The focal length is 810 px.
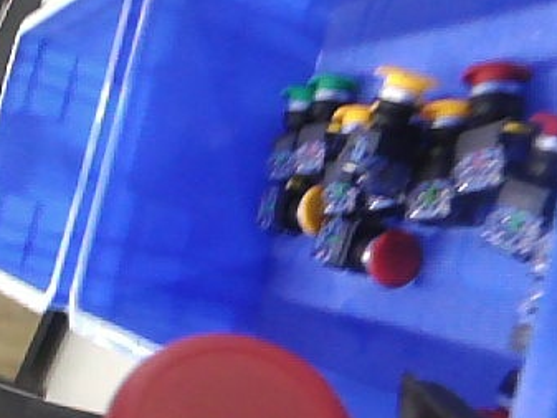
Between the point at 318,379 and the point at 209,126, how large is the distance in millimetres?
531

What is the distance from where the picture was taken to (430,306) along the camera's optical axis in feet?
1.72

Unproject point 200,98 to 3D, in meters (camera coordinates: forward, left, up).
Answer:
(0.640, 0.061, 0.087)

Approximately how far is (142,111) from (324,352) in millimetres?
225

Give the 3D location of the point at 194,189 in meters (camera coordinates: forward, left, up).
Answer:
(0.638, 0.066, 0.016)

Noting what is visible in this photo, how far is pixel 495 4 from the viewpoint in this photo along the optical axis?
0.55m

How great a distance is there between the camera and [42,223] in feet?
3.31

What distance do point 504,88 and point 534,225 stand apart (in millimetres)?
93

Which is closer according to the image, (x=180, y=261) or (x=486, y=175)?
(x=486, y=175)

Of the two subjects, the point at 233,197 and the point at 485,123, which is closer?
the point at 485,123

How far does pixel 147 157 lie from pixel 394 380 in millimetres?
244

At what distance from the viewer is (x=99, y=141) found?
2.132 feet

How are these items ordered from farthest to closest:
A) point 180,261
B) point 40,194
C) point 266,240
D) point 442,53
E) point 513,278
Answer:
point 40,194 > point 266,240 > point 180,261 > point 442,53 > point 513,278

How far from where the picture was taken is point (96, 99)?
3.468ft

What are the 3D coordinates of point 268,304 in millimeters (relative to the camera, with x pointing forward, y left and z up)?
(663, 8, -78)

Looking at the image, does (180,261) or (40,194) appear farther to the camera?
(40,194)

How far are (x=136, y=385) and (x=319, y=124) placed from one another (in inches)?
20.16

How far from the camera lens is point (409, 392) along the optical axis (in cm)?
11.3

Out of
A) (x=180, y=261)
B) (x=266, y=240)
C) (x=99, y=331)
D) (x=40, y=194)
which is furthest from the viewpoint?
(x=40, y=194)

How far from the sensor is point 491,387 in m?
0.47

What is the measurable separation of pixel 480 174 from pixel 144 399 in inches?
15.36

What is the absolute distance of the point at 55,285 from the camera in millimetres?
637

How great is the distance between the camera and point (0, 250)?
981mm
